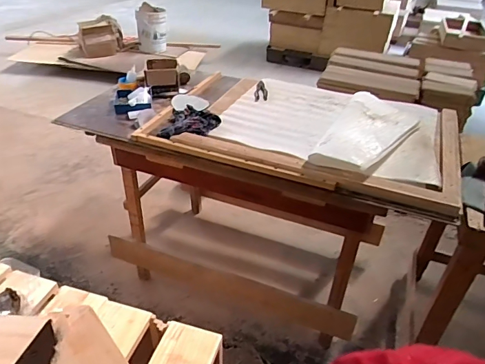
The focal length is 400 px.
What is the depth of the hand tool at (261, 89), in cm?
169.7
